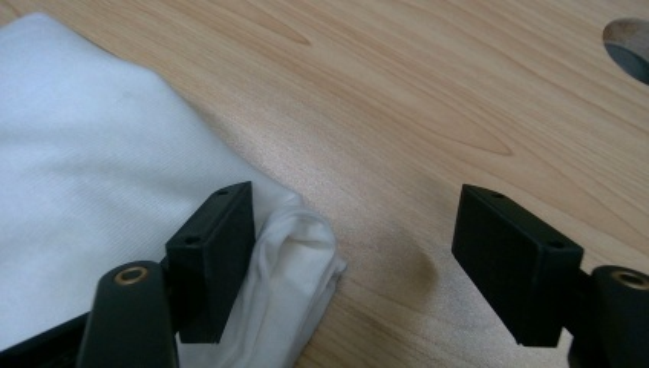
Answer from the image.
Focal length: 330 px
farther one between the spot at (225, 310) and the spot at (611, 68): The spot at (611, 68).
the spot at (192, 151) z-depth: 9.6 cm.
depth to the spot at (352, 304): 10.5 cm.
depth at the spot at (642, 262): 12.0 cm.
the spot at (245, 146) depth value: 12.5 cm.
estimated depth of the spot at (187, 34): 14.5 cm.
